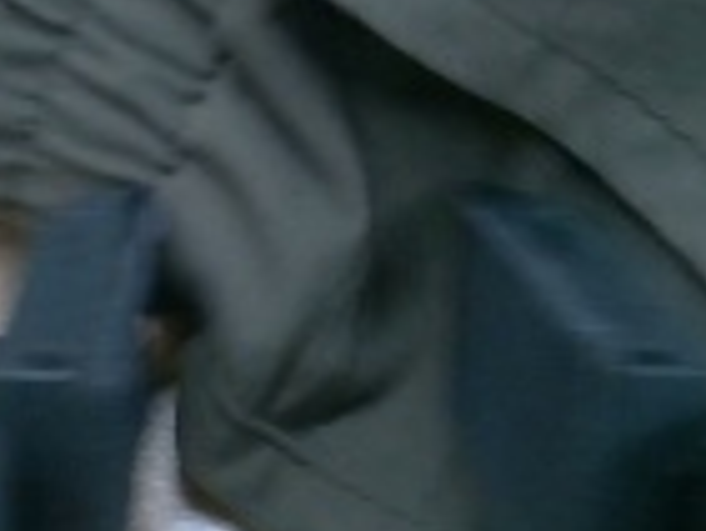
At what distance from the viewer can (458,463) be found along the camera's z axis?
0.093 meters

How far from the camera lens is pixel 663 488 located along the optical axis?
78 mm

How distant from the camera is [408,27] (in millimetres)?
97

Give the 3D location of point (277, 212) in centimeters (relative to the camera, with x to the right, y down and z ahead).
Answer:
(-0.7, -0.5, 9.8)

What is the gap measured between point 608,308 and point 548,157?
0.079ft

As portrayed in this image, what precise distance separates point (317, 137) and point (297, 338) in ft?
0.067

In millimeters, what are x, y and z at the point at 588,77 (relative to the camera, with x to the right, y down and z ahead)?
(20, -17, 100)

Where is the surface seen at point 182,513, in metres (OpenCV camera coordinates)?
(-0.014, 0.021, 0.090)

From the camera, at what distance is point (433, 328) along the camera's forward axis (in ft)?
0.324

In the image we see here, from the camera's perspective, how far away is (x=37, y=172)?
0.097 meters

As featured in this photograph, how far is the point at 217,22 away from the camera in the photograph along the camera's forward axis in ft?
0.337

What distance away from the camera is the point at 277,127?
104 mm

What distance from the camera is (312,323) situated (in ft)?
0.306

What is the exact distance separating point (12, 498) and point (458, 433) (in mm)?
40

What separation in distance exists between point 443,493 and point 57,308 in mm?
35

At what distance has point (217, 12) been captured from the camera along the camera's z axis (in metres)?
0.103

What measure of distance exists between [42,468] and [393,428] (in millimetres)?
33
